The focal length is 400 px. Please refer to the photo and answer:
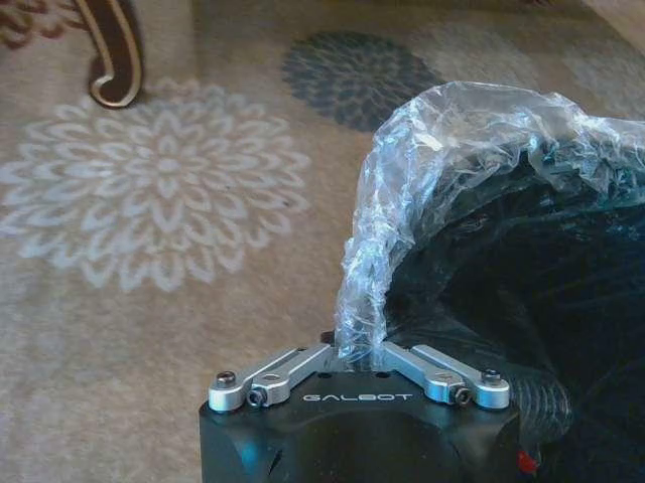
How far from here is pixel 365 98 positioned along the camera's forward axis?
2.678ft

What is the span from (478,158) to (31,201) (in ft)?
1.979

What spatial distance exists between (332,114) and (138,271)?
1.514 feet

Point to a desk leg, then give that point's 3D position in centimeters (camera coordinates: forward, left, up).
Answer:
[115, 54], at (60.1, 32.0, 29.5)

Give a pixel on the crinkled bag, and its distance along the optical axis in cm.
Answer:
(442, 152), 15.9 cm

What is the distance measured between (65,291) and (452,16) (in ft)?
3.792

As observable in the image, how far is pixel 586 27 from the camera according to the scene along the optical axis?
4.044 ft

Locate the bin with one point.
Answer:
[503,303]

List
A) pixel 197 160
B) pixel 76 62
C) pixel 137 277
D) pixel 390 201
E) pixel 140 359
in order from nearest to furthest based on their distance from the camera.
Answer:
pixel 390 201 → pixel 140 359 → pixel 137 277 → pixel 197 160 → pixel 76 62

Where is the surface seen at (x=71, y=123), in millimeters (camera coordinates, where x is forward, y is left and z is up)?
(635, 409, 200)

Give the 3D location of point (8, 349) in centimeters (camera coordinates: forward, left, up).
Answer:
(43.4, 34.8, -11.3)

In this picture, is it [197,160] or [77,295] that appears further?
[197,160]

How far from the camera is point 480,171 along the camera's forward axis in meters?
0.165

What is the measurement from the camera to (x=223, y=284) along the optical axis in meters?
0.525

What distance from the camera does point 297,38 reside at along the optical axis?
0.898 meters

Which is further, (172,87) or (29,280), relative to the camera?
(172,87)

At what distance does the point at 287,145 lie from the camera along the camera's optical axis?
0.696 meters

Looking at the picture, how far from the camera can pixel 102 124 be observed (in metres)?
0.646

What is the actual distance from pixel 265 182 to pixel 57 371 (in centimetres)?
37.4

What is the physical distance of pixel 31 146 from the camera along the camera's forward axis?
596 mm
